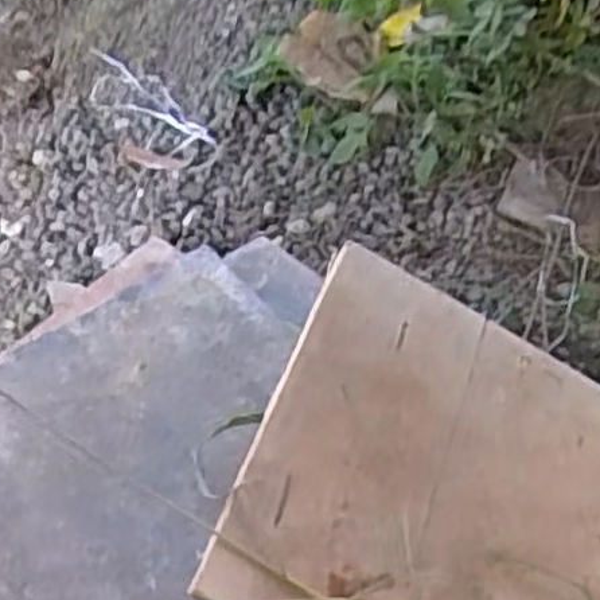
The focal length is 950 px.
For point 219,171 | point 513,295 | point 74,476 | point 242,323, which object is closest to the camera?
point 74,476

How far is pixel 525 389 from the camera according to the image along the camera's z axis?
59.2cm

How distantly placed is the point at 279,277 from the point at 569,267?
0.22 metres

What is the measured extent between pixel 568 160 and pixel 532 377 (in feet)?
0.80

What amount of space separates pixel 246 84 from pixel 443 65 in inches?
6.82

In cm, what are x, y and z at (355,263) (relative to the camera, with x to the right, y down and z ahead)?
(3.4, -2.3, 58.7)

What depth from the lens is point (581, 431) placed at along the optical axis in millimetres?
595

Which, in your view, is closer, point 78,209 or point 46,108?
point 78,209

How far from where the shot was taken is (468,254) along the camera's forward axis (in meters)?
0.77

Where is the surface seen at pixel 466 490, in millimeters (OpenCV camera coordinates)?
(93, 107, 541)

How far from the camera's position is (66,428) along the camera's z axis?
581mm

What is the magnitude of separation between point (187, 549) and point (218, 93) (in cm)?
46.9

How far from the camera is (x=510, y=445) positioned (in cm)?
56.8

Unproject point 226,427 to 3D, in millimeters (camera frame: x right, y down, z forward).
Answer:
(-45, 77, 575)

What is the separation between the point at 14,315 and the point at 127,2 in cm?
39.0

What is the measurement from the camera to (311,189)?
813mm

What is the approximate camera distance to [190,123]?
33.28 inches

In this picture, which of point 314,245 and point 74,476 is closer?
point 74,476

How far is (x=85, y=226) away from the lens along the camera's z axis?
784 millimetres

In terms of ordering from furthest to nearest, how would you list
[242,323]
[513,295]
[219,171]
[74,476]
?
[219,171], [513,295], [242,323], [74,476]

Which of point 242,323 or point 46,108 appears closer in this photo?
point 242,323

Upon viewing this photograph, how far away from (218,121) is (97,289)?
0.23m

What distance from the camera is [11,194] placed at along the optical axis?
811 millimetres
